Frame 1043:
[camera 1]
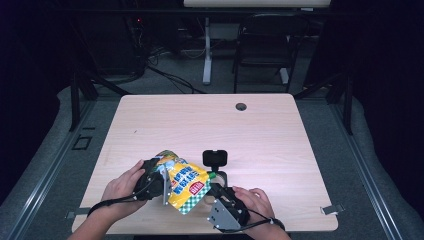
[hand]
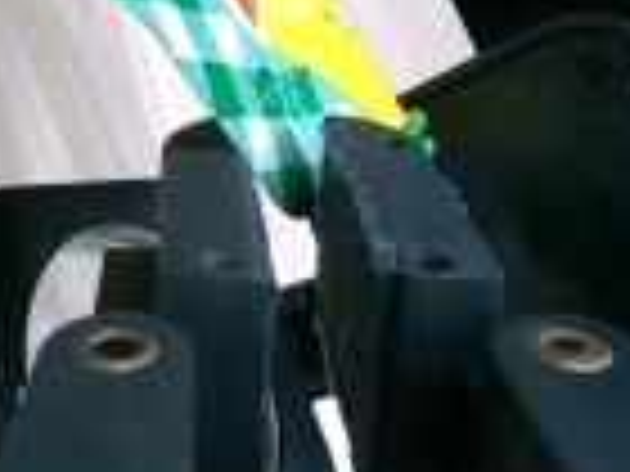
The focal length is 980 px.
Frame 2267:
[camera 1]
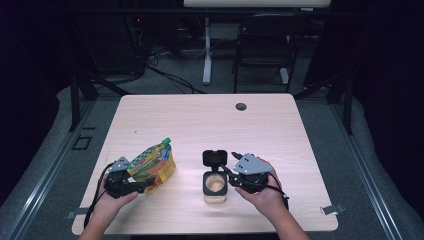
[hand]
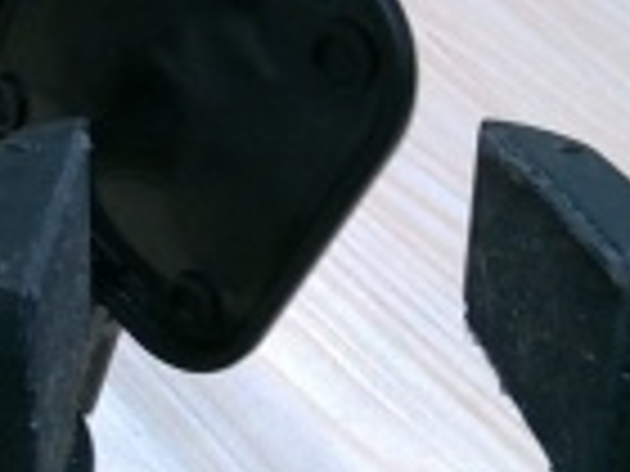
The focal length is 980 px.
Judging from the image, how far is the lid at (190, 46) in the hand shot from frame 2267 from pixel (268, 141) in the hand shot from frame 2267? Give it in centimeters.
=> 1.7 cm
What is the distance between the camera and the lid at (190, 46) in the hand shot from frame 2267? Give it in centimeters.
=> 13.4 cm
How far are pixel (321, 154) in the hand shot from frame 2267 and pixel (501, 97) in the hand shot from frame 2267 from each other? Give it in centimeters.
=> 29.1 cm
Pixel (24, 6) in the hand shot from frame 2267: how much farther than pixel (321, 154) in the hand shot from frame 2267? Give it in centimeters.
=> 2.3 cm
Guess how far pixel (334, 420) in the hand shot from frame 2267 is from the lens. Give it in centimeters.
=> 27.7 cm
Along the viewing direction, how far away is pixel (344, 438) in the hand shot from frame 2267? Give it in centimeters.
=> 27.4 cm
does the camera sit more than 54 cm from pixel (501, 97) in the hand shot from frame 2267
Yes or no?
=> no
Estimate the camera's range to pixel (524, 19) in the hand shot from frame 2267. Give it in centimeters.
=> 45.1 cm
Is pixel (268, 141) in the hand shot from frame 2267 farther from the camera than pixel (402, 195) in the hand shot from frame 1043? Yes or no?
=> yes
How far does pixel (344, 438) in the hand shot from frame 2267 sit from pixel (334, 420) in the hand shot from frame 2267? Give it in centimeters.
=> 0.5 cm
